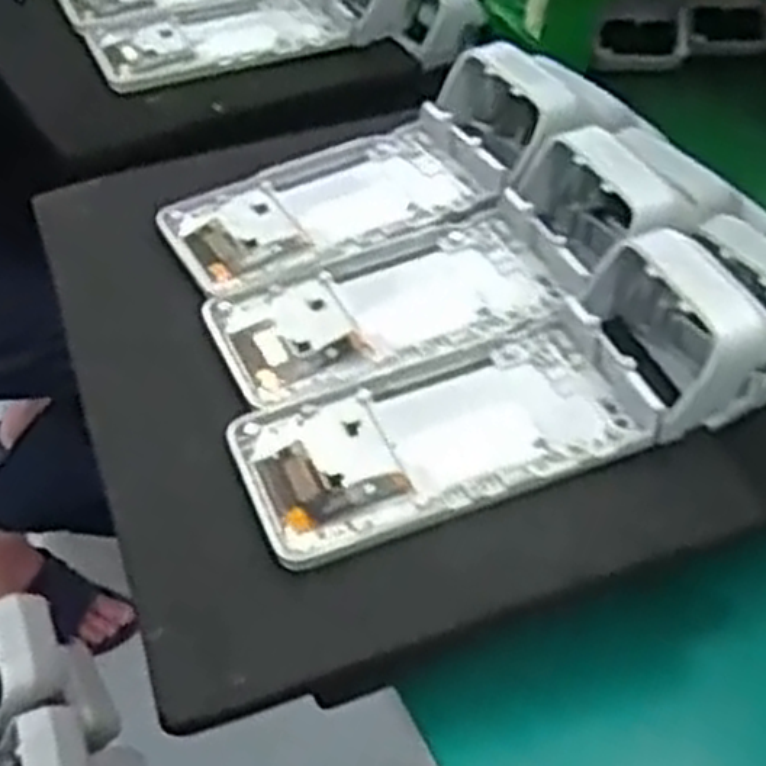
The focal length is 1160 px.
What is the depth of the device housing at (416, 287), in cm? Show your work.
Edges: (228, 366), (563, 239)
Real size ≈ 16.7 cm
Size in the image = √((563 - 228)² + (366 - 239)²) = 358 px
Depth = focal length · real size / size in the image = 1160 · 16.7 / 358 = 54.1 cm
